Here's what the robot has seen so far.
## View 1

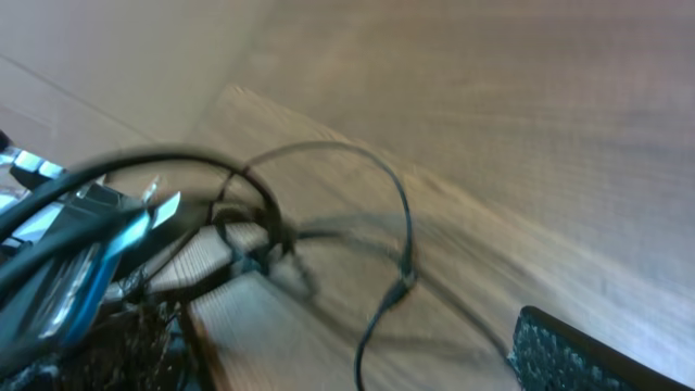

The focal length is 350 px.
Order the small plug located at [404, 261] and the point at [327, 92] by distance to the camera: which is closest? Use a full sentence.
For the small plug located at [404, 261] versus the point at [327, 92], closer to the camera is the small plug located at [404, 261].
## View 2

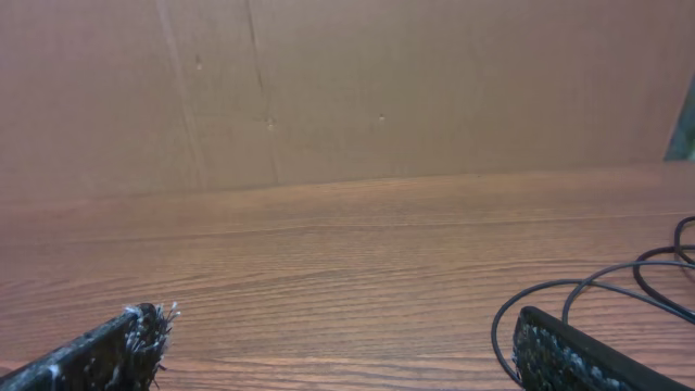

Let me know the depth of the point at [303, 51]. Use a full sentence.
The estimated depth of the point at [303, 51] from the camera is 0.556m.
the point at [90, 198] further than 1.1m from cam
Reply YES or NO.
NO
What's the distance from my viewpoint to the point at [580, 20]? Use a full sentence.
Seen from the camera, the point at [580, 20] lies at a depth of 0.512m.
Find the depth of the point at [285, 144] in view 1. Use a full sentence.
The distance from the camera to the point at [285, 144] in view 1 is 0.597m.
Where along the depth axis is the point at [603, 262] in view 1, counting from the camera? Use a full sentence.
The point at [603, 262] in view 1 lies at roughly 0.258m from the camera.
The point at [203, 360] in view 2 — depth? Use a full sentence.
In camera coordinates, the point at [203, 360] in view 2 has a depth of 0.314m.
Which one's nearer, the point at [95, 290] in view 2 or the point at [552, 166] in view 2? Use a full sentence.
Measured from the camera, the closer of the point at [95, 290] in view 2 and the point at [552, 166] in view 2 is the point at [95, 290] in view 2.
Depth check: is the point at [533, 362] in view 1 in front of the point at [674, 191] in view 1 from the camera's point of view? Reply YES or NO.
YES
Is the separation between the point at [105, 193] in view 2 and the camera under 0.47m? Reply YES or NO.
NO
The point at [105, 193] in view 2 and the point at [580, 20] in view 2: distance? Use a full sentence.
The point at [580, 20] in view 2 lies at a distance from the point at [105, 193] in view 2 of about 0.873m.
